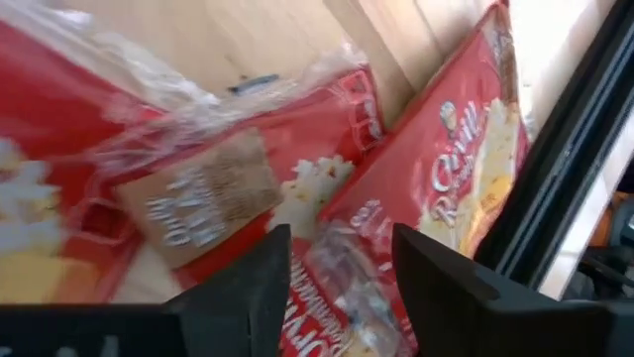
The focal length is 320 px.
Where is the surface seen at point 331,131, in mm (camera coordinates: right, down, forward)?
(7, -19, 124)

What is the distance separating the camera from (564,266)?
282 millimetres

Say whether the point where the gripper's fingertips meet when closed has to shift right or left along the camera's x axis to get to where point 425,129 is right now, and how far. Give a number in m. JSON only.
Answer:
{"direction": "right", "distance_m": 0.037}

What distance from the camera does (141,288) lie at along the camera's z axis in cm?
10.0

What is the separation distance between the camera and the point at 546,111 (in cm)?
23.7

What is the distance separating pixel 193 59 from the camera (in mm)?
105

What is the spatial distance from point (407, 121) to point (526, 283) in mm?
162

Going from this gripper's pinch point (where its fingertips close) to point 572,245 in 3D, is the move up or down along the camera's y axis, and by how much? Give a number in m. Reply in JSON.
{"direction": "down", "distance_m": 0.040}

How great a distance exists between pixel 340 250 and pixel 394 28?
103mm

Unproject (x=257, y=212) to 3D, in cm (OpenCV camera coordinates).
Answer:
(-1.9, 1.1, 10.5)

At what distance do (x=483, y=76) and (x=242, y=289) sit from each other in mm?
157

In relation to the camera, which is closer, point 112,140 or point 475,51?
point 112,140

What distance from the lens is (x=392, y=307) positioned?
5.28 inches

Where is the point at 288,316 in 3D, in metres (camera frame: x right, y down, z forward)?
(-0.009, 0.049, 0.115)

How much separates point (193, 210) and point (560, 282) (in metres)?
0.33

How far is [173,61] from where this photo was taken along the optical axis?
0.334 ft

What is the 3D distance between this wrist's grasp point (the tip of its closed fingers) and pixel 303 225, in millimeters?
16

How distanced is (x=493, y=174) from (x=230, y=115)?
140mm

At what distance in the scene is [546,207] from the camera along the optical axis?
221mm

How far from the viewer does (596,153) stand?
0.817 ft

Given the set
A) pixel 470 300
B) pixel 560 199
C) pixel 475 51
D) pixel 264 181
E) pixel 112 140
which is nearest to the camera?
pixel 470 300

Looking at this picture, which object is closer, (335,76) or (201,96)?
(201,96)

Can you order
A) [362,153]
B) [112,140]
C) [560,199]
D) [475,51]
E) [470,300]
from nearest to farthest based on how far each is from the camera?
[470,300], [112,140], [362,153], [475,51], [560,199]

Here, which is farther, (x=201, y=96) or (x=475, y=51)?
(x=475, y=51)

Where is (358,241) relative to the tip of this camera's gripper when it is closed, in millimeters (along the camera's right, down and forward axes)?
(6, 5, 12)

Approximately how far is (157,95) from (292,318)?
8.7 cm

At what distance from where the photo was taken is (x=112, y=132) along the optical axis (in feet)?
0.28
